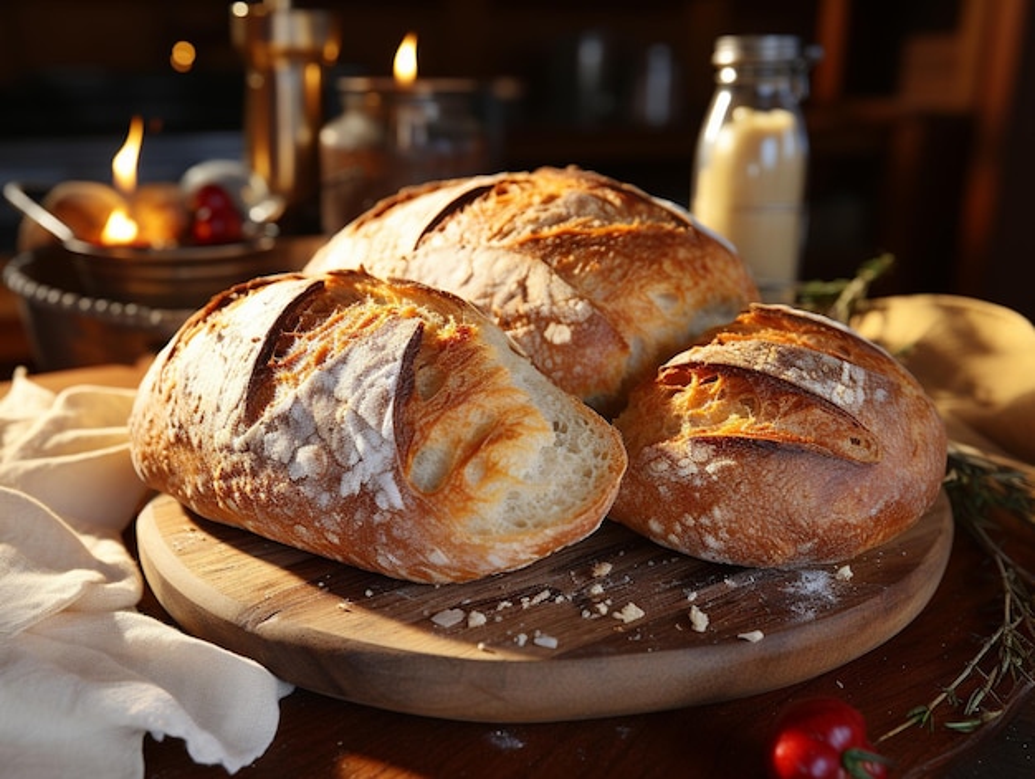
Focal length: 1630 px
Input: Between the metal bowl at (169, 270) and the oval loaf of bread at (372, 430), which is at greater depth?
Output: the metal bowl
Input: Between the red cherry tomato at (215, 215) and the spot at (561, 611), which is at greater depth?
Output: the red cherry tomato at (215, 215)
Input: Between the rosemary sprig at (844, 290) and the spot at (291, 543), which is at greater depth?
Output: the rosemary sprig at (844, 290)
